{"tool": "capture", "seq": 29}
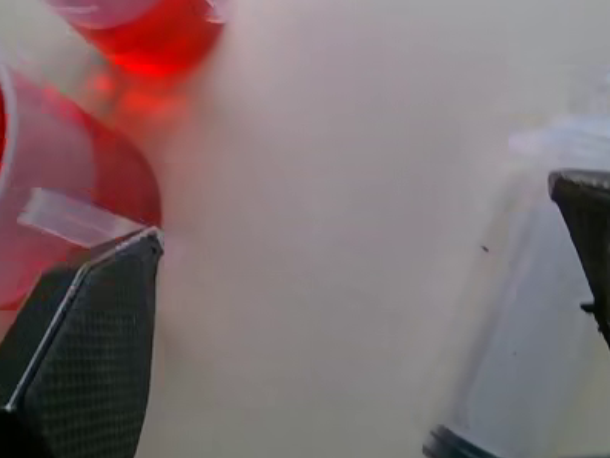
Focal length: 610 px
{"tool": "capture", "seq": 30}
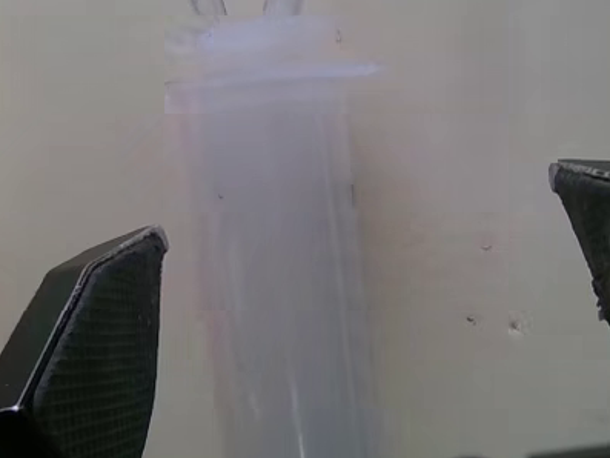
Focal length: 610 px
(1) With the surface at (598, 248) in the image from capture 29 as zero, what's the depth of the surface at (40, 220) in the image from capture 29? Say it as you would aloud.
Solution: Four inches.
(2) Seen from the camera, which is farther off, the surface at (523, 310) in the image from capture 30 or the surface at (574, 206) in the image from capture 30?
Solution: The surface at (523, 310) in the image from capture 30.
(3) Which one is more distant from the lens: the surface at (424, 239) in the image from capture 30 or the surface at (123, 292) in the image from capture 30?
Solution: The surface at (424, 239) in the image from capture 30.
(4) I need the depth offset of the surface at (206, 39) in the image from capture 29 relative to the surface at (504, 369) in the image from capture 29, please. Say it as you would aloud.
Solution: Two inches.
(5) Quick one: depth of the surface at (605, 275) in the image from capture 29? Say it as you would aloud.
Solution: Three inches.
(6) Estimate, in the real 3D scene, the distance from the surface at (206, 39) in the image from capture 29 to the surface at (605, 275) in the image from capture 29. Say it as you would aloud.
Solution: Nine inches.
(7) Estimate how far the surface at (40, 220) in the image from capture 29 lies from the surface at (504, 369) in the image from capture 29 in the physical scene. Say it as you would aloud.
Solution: Six inches.
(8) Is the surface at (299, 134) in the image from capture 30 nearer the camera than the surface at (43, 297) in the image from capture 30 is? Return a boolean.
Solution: False
